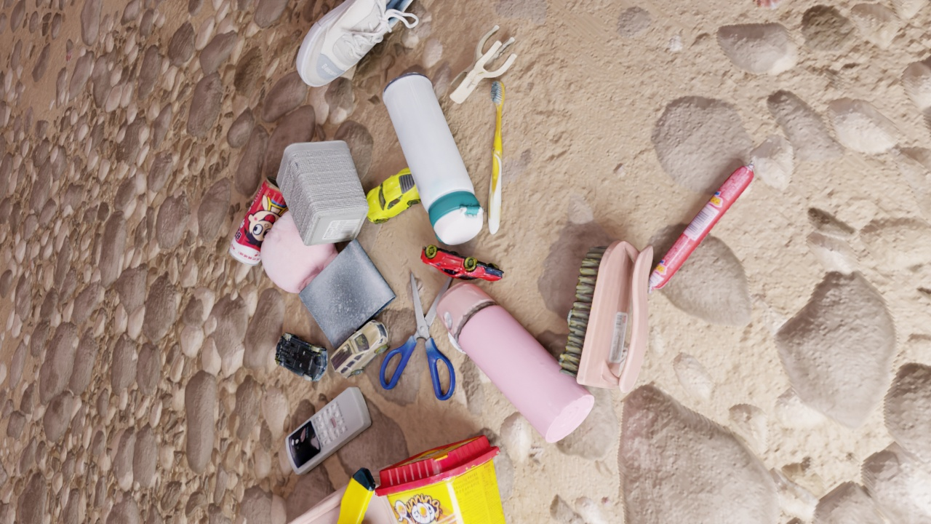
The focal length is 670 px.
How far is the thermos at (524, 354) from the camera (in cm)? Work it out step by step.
Edge pixels: (446, 291), (578, 427)
Actual span across the view ≈ 20.3 cm
Apparent span = √((578 − 446)² + (427 − 291)²) = 190 px
Depth = focal length × actual span / apparent span = 670 × 20.3 / 190 = 71.6 cm
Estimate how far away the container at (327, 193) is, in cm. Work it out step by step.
Edge pixels: (322, 141), (322, 244)
Actual span across the view ≈ 13.9 cm
Apparent span = 244 − 141 = 103 px
Depth = focal length × actual span / apparent span = 670 × 13.9 / 103 = 90.4 cm
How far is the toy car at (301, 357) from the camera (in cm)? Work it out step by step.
Edge pixels: (276, 346), (326, 368)
Actual span across the view ≈ 7.7 cm
Apparent span = √((326 − 276)² + (368 − 346)²) = 55 px
Depth = focal length × actual span / apparent span = 670 × 7.7 / 55 = 93.8 cm
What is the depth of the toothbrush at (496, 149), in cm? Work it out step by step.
Edge pixels: (498, 80), (494, 234)
Actual span across the view ≈ 18.2 cm
Apparent span = √((498 − 494)² + (234 − 80)²) = 154 px
Depth = focal length × actual span / apparent span = 670 × 18.2 / 154 = 79.2 cm
